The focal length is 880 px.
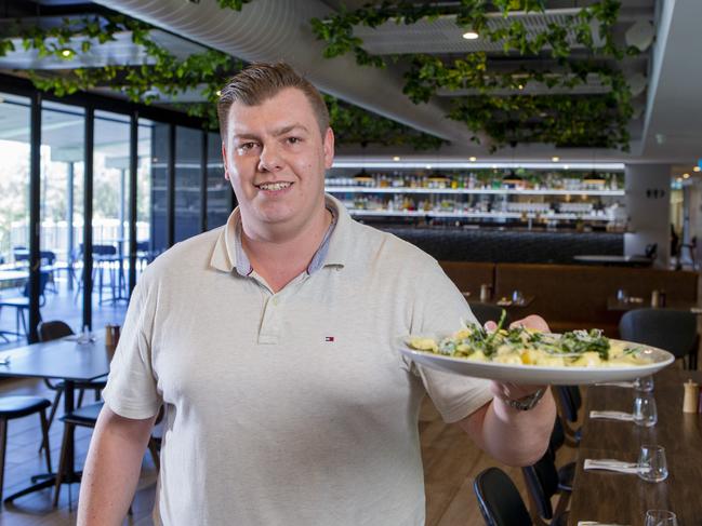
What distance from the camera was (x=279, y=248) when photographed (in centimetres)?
175

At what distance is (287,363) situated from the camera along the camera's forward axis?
1.62 metres

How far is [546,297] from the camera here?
10.9 meters

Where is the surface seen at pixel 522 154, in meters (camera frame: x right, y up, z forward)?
(3.41, 2.15, 17.41)

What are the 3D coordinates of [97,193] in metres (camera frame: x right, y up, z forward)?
(-2.87, 0.79, 9.96)

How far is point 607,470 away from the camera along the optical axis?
3.13 meters

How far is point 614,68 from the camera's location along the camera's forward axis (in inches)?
400

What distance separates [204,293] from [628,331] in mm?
6154

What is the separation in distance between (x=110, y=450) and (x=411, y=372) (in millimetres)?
680

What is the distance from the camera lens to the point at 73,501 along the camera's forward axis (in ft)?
16.9

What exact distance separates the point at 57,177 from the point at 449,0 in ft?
14.5

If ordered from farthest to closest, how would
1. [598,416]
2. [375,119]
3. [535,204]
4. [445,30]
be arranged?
[535,204], [375,119], [445,30], [598,416]

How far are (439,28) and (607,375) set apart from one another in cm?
579

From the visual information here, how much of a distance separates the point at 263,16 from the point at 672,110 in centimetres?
494

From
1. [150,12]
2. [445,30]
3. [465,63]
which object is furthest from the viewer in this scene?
[465,63]

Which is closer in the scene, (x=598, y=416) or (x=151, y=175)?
(x=598, y=416)

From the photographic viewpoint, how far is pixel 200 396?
5.41ft

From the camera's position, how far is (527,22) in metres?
6.43

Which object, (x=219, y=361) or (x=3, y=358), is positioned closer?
(x=219, y=361)

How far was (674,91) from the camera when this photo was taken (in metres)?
7.53

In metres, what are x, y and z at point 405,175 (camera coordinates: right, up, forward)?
(1.19, 1.92, 19.25)

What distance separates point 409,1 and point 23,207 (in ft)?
13.9

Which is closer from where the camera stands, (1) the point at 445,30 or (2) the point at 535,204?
(1) the point at 445,30
